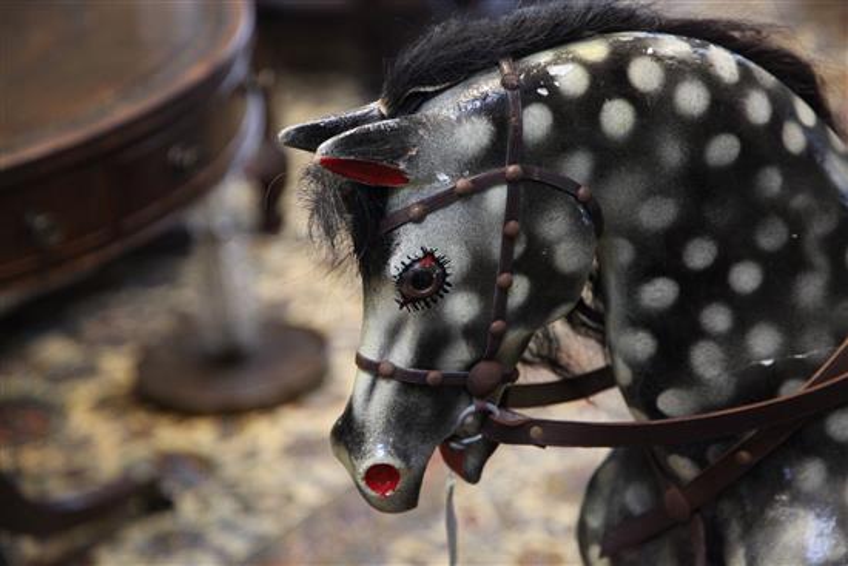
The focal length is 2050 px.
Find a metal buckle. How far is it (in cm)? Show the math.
Position in the image: (466, 415)
Edges: (454, 449), (487, 401)
Apparent size = √((487 - 454)² + (449 - 401)²) = 58 px
Actual size ≈ 3.7 cm
Depth = focal length × actual size / apparent size = 2050 × 3.7 / 58 = 130.8 cm
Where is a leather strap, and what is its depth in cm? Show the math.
Position in the image: (486, 184)
Edges: (383, 218), (585, 187)
Apparent size = √((585 - 383)² + (218 - 187)²) = 204 px
Actual size ≈ 12.2 cm
Depth = focal length × actual size / apparent size = 2050 × 12.2 / 204 = 122.6 cm
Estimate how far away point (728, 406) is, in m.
1.308
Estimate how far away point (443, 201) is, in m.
1.219
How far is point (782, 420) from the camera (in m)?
1.285
